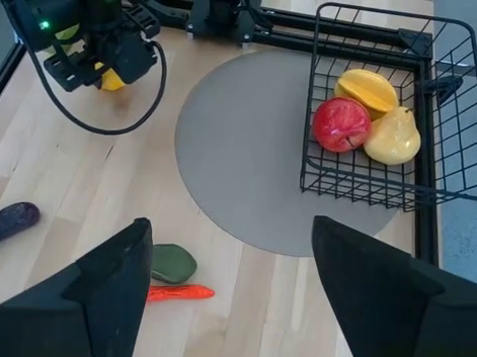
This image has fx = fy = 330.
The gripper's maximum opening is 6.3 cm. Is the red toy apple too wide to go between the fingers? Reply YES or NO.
YES
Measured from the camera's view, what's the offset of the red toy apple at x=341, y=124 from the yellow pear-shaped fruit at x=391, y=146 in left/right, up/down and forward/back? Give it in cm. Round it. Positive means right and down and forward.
[-8, -3, -1]
